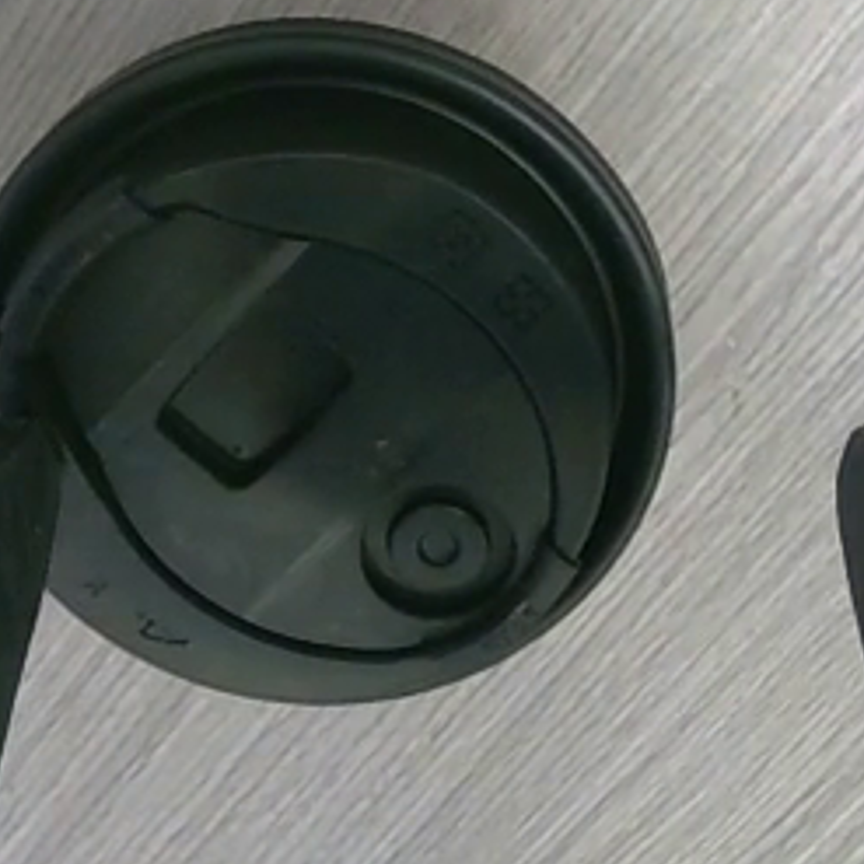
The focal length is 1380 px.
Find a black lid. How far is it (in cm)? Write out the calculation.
Pixel: (320, 295)
Endpoints: (165, 54), (483, 666)
Apparent size = √((483 − 165)² + (666 − 54)²) = 690 px
True size ≈ 8.1 cm
Distance = focal length × true size / apparent size = 1380 × 8.1 / 690 = 16.2 cm
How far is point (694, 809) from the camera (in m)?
0.301
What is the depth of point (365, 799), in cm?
29.9
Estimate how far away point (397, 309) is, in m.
0.150
